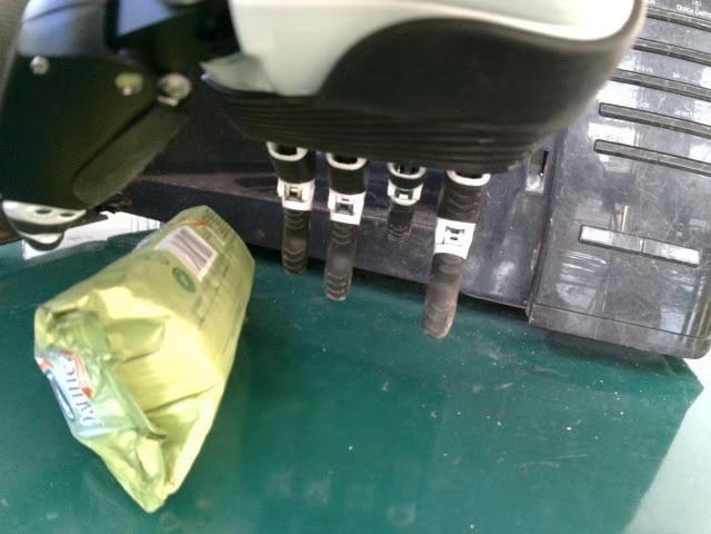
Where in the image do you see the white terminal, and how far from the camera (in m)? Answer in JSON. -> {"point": null, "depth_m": null}
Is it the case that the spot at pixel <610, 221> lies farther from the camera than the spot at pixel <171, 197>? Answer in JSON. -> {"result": false}
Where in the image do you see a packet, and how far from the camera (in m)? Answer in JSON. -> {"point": [199, 312], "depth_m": 0.097}
